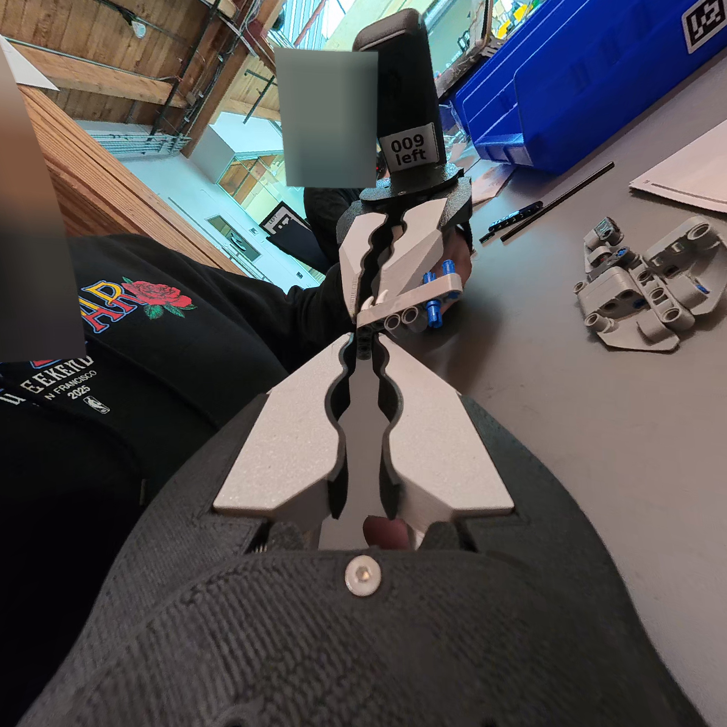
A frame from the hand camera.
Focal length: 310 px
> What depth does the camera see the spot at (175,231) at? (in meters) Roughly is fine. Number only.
0.8
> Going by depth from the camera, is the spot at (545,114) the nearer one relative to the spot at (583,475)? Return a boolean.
False
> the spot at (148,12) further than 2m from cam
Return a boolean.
True
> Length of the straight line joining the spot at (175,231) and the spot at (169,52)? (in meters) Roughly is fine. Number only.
5.0
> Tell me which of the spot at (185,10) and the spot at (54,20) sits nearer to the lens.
spot at (54,20)
